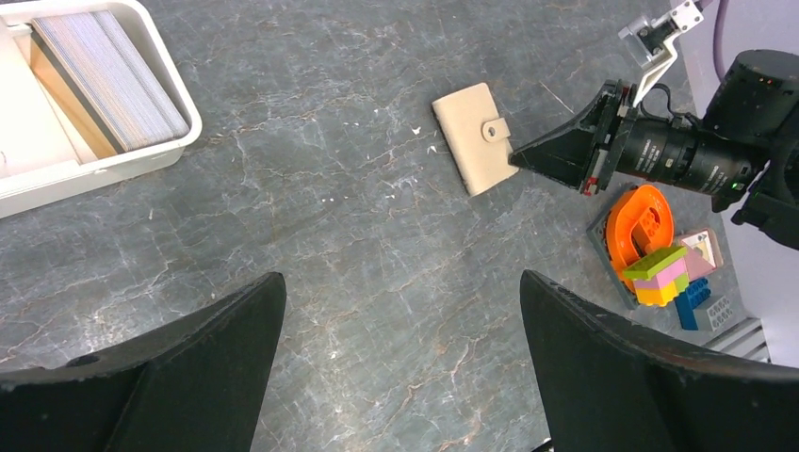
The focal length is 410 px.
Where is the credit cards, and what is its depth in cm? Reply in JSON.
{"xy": [108, 80], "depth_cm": 23.9}
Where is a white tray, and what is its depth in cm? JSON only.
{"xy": [184, 132], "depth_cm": 25.4}
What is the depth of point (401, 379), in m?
0.365
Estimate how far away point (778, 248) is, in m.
0.668
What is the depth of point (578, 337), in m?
0.097
